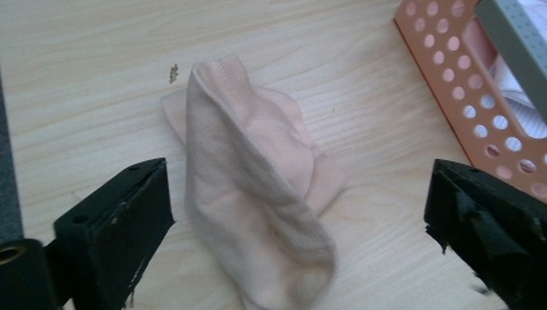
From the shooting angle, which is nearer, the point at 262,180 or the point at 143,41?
the point at 262,180

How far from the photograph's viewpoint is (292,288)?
0.166m

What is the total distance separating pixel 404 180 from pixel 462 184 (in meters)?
0.128

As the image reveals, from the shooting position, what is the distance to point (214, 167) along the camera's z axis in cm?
15.9

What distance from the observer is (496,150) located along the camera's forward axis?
18.8 centimetres

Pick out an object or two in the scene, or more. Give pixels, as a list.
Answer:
- crumpled pale pink cloth (257, 193)

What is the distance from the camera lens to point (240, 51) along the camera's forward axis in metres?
0.216

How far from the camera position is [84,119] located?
190mm

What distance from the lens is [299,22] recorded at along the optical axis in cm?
22.9

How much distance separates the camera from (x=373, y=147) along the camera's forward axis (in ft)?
0.668

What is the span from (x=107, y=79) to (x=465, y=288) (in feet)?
0.929

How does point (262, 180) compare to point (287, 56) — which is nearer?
point (262, 180)

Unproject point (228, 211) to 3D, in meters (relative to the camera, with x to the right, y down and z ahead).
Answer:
(-0.026, 0.033, 0.163)

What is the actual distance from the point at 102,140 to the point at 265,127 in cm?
11.1

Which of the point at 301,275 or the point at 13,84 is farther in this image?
the point at 13,84

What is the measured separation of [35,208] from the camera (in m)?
0.172

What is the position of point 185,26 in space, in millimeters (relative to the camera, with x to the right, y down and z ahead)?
(-69, -101, 218)

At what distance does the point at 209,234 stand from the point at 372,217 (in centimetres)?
10.7
